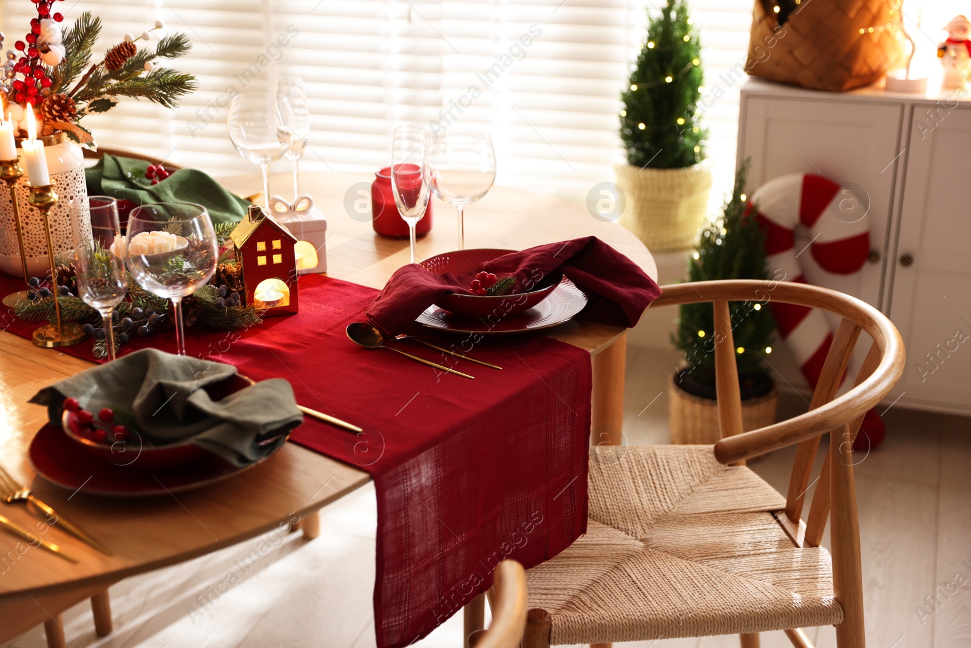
The burgundy napkin at (x=529, y=271) — real length? Answer in a sentence.
The estimated length of the burgundy napkin at (x=529, y=271) is 0.36 meters.
In the real world, how long is the wine glass at (x=102, y=263)? Answer in a sentence.
The physical length of the wine glass at (x=102, y=263) comes to roughly 0.19 meters.
Do you know how wide the wine glass at (x=102, y=263) is? Answer in a sentence.
To fit around the wine glass at (x=102, y=263), the fingers should spread 0.06 meters.
how far away is the green napkin at (x=182, y=403) from the wine glass at (x=102, y=263)
Answer in a sentence.
Measured point to point, the wine glass at (x=102, y=263) and the green napkin at (x=182, y=403) are 0.26 meters apart.
Check which is bigger: the gold candlestick holder at (x=60, y=327) or the dark red plate at (x=116, y=466). Answer in a sentence.
Of the two objects, the gold candlestick holder at (x=60, y=327) and the dark red plate at (x=116, y=466), the larger is the dark red plate.
What distance is the green napkin at (x=182, y=403) from the camera at? Answer in a sentence.
In camera coordinates, the green napkin at (x=182, y=403) has a depth of 1.50 meters.
Quick check: how far is the burgundy napkin at (x=529, y=271) from the gold candlestick holder at (x=60, y=327)? Answer in a sentence.
The real-world distance between the burgundy napkin at (x=529, y=271) and the gold candlestick holder at (x=60, y=327) is approximately 0.61 meters.
